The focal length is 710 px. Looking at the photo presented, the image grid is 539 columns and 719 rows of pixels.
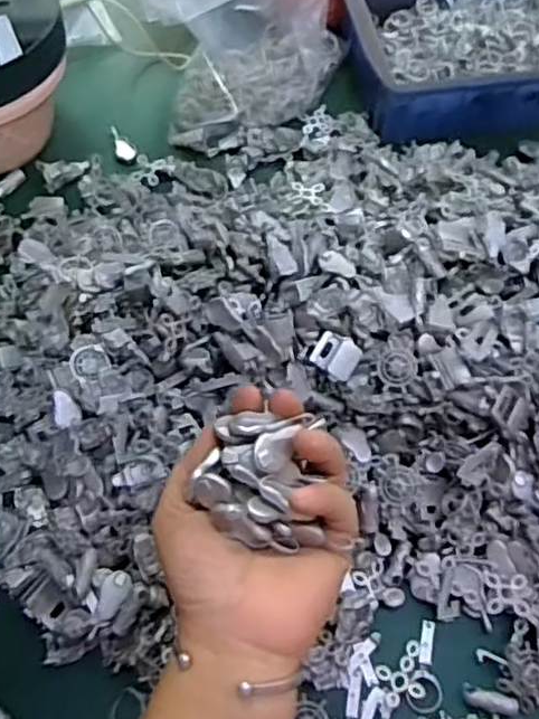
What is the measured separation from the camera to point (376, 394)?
0.458m

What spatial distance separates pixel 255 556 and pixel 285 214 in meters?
0.280

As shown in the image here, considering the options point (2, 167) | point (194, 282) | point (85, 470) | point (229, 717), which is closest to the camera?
point (229, 717)

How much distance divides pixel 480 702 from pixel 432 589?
2.63 inches

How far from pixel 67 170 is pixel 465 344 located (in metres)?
0.364

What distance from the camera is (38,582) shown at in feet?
1.406

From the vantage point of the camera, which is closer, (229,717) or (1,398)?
(229,717)

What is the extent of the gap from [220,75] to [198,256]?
230mm

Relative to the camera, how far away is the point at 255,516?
31.4 centimetres

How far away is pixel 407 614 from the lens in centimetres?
44.6

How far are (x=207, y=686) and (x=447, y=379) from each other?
246mm

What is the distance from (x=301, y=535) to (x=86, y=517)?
0.171 meters

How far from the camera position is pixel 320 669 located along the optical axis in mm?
421

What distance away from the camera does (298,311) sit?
47.2 cm

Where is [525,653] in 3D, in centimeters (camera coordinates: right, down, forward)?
(15.3, 17.6, 42.9)

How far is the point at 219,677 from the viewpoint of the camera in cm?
29.6

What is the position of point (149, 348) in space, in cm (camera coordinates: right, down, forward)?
(-7.8, -0.7, 45.9)

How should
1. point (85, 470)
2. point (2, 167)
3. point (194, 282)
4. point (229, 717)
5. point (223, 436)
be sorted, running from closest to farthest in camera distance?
point (229, 717)
point (223, 436)
point (85, 470)
point (194, 282)
point (2, 167)

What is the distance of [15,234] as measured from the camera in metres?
0.562

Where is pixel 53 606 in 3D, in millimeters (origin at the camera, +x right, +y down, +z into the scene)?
(-131, 149, 424)

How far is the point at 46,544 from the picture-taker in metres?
0.439

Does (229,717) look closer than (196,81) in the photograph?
Yes

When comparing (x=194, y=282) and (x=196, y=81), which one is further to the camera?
(x=196, y=81)
